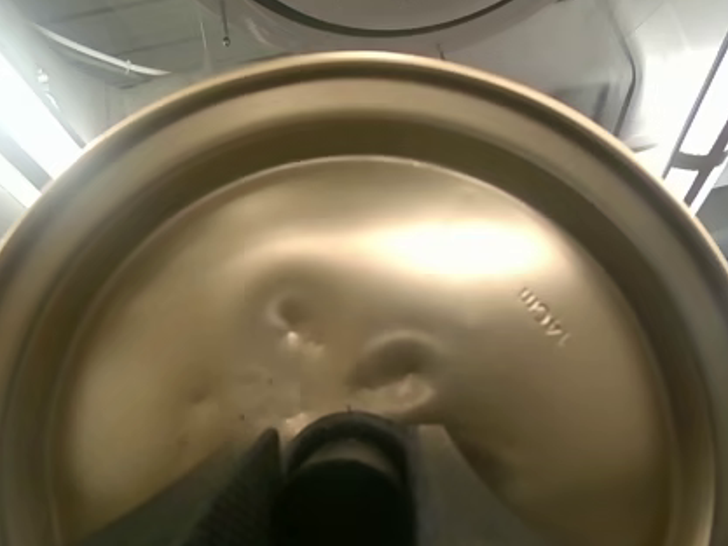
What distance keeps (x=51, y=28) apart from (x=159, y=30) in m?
0.357

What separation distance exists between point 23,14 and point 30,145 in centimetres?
106.8

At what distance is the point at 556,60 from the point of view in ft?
6.876

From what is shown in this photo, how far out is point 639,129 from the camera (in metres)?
2.263

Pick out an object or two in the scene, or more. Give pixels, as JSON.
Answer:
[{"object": "gold lid", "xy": [432, 285]}]

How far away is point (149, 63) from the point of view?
269.6 centimetres

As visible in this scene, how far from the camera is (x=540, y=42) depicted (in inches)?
83.76

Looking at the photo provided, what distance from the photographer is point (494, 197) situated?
5.66 inches

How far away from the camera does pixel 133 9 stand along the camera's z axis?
248.0cm

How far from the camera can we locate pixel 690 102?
2194mm

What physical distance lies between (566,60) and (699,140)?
1.606 feet

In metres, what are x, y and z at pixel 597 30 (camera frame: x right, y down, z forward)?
(0.743, -0.772, 2.122)

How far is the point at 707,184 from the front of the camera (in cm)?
234.4

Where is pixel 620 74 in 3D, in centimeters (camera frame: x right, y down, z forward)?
(78.7, -61.2, 204.1)
